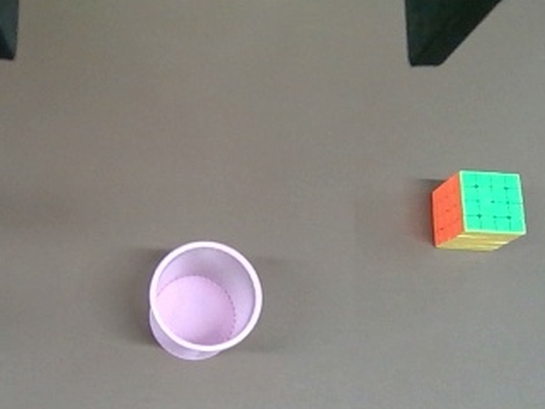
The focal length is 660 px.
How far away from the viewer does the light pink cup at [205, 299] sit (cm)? Seen from the camera, the light pink cup at [205, 299] lies at a depth of 60.9 cm.
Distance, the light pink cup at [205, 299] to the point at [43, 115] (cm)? Taking depth into account, the light pink cup at [205, 299] and the point at [43, 115] are 24.5 cm apart.
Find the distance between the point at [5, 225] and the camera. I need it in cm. From the lens, the point at [5, 225] is about 59.8 cm away.
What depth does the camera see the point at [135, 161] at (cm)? The z-distance from the camera to the point at [135, 161] is 64.7 cm.
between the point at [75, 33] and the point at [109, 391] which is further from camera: Ranking the point at [75, 33] and the point at [109, 391] by depth, the farther comes out as the point at [75, 33].
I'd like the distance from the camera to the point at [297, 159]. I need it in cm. The z-distance from the camera to the point at [297, 159] is 68.5 cm.
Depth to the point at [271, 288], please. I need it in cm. The depth at the point at [271, 288] is 63.4 cm.
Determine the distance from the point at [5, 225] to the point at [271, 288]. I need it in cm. The segment joining the point at [5, 225] and the point at [271, 288] has a length of 26.0 cm.
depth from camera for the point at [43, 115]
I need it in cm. The range from the camera to the point at [43, 115] is 64.2 cm.
